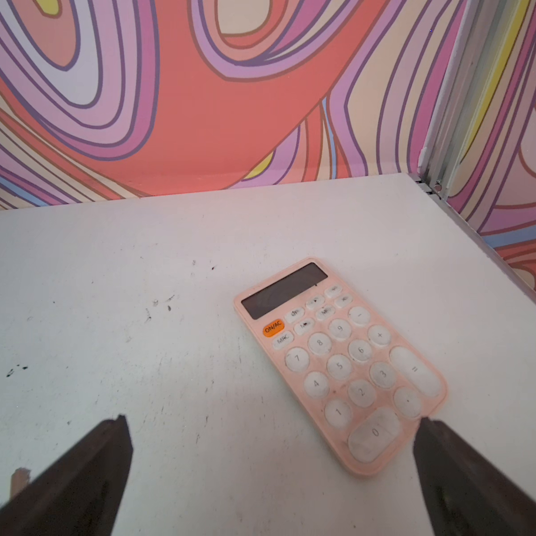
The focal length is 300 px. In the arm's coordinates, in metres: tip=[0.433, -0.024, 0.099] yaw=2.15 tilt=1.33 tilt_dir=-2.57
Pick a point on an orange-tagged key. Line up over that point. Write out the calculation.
Orange-tagged key: at (275, 326)
Where the gripper would land: (278, 519)
Error right in the picture ≈ -0.003 m
Error up in the picture ≈ 0.105 m
Picture right, in the arm's axes = (cos(yaw), sin(yaw)) = (cos(2.15), sin(2.15)) = (-0.547, 0.837)
Picture up, in the arm's axes = (-sin(yaw), cos(yaw)) = (-0.837, -0.547)
Move = error right × picture right + error up × picture up = -0.003 × (-0.547, 0.837) + 0.105 × (-0.837, -0.547) = (-0.086, -0.060) m
Goal = tip + move = (0.433, -0.024) + (-0.086, -0.060) = (0.347, -0.084) m
Distance to move = √((-0.086)² + (-0.060)²) = 0.105 m
Lined up already (within 0.02 m)? 0.105 ≥ 0.02, so no
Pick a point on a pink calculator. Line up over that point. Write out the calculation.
Pink calculator: at (364, 384)
Where the gripper would land: (278, 519)
Error right in the picture ≈ 0.056 m
Error up in the picture ≈ 0.064 m
Picture right, in the arm's axes = (cos(yaw), sin(yaw)) = (cos(2.15), sin(2.15)) = (-0.547, 0.837)
Picture up, in the arm's axes = (-sin(yaw), cos(yaw)) = (-0.837, -0.547)
Move = error right × picture right + error up × picture up = 0.056 × (-0.547, 0.837) + 0.064 × (-0.837, -0.547) = (-0.084, 0.012) m
Goal = tip + move = (0.433, -0.024) + (-0.084, 0.012) = (0.349, -0.012) m
Distance to move = √((-0.084)² + 0.012²) = 0.085 m
Lined up already (within 0.02 m)? 0.085 ≥ 0.02, so no
